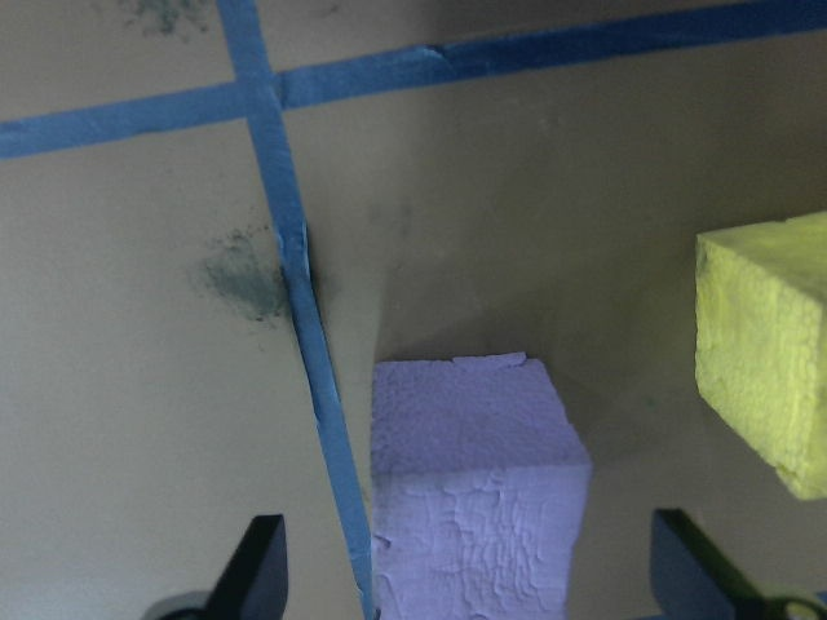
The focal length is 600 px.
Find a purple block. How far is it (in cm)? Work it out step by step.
Pixel: (472, 496)
Endpoints: (372, 486), (588, 486)
Apparent size = 588 − 372 = 216 px
Real size ≈ 5.5 cm
Depth = focal length × real size / apparent size = 600 × 5.5 / 216 = 15.3 cm
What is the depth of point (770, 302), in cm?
15.7
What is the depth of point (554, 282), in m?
0.195
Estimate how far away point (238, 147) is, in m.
0.173
